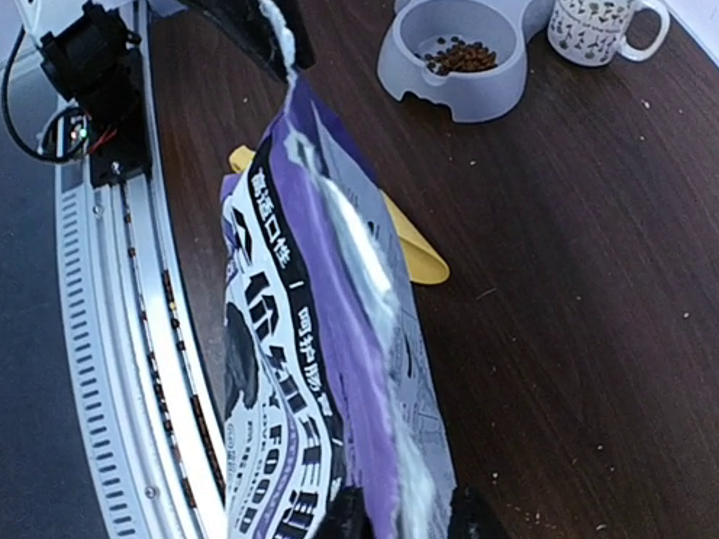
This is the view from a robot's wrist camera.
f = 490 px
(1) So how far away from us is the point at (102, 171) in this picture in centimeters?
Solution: around 45.7 cm
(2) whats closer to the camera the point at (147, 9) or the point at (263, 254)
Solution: the point at (263, 254)
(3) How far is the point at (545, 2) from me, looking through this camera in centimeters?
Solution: around 48.5 cm
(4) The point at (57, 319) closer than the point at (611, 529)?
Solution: no
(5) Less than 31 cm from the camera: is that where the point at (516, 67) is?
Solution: no
